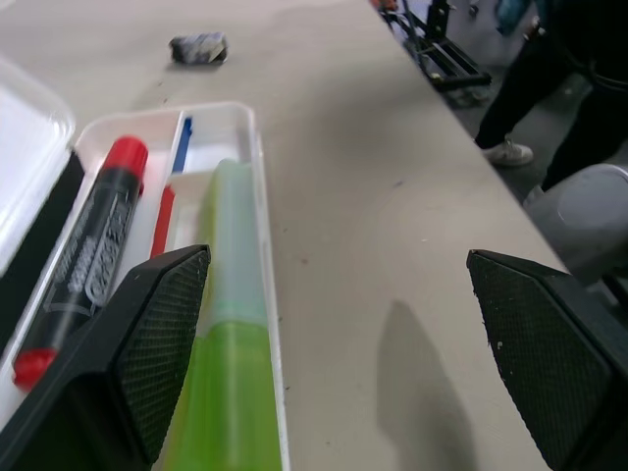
### Given the spot at (62, 256) and the spot at (95, 144), return the one farther from the camera.
The spot at (95, 144).

### Not the pixel distance, the real one: how far is the spot at (539, 360) from the spot at (95, 144)?
21.7 centimetres.

### Need the farther of the spot at (539, 360) and the spot at (217, 226) from the camera.
The spot at (217, 226).

### Along the viewing direction, how far away is the spot at (437, 208)?
17.4 centimetres.

### Compared with the spot at (184, 302), is the spot at (118, 240) closer to the camera?
Nope.

### I want to know how far the spot at (118, 240) is from the spot at (184, 302).
8.2 centimetres.

### What is the distance between the spot at (437, 208) and the spot at (62, 256), measured point to point?
15.1 centimetres.

